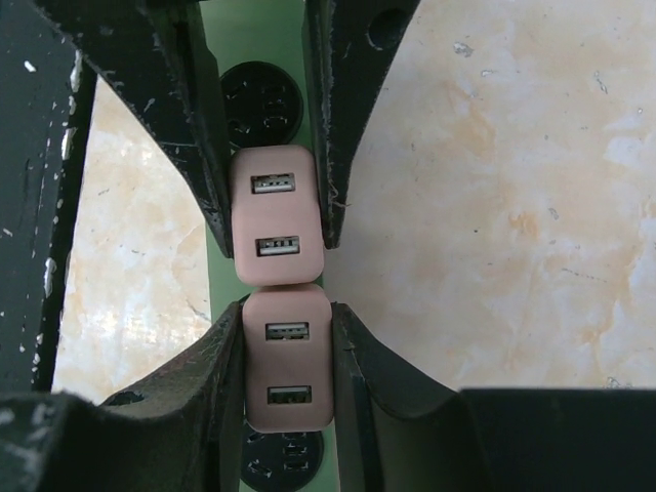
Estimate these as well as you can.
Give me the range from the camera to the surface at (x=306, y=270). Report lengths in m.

That's 0.127 metres.

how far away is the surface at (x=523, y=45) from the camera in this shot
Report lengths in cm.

It's 20.4 centimetres away.

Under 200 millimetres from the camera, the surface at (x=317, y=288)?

yes

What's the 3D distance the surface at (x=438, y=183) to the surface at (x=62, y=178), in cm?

Roughly 17.6 centimetres in a straight line.

